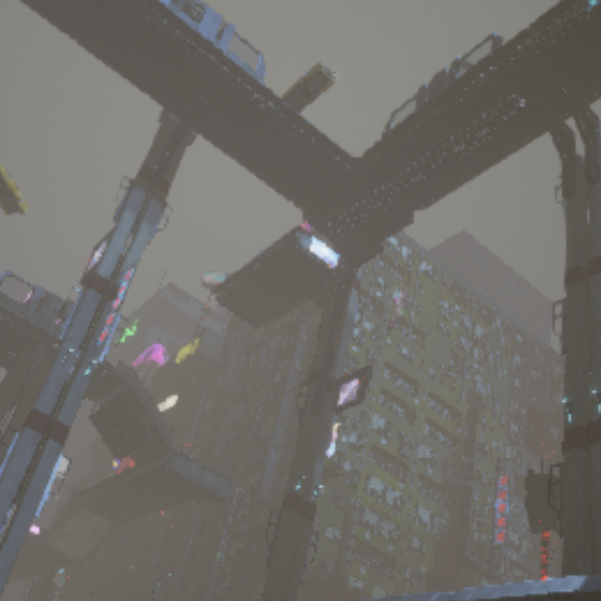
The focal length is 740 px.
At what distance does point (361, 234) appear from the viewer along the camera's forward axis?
52.4 metres

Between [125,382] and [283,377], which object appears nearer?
[125,382]

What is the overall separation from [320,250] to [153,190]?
1425cm

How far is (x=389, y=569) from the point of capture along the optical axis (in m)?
61.4

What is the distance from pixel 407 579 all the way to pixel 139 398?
92.9 ft

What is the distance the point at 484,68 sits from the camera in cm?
4313

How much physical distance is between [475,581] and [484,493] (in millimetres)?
8121

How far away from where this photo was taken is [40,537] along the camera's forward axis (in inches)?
2640

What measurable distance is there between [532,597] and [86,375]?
23.5 m

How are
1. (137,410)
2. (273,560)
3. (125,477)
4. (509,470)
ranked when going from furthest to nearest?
(509,470), (125,477), (137,410), (273,560)

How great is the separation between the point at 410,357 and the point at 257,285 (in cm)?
2173

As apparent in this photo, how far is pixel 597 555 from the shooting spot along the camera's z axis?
28.3 meters

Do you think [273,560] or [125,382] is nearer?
[273,560]

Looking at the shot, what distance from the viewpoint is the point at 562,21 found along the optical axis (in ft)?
132

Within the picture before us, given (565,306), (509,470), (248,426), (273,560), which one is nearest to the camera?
(565,306)

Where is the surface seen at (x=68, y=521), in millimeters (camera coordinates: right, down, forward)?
(-22295, 21183, 66305)

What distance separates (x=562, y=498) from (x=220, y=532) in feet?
125

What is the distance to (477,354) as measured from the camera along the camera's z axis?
3225 inches

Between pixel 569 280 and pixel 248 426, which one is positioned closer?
pixel 569 280

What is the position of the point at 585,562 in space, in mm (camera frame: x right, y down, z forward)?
(10578, 10117, 28901)

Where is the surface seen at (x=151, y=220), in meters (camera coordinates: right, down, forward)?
(-9.29, -4.62, 44.62)

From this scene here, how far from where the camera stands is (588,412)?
33.2 metres

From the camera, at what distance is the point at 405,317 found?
7623 centimetres
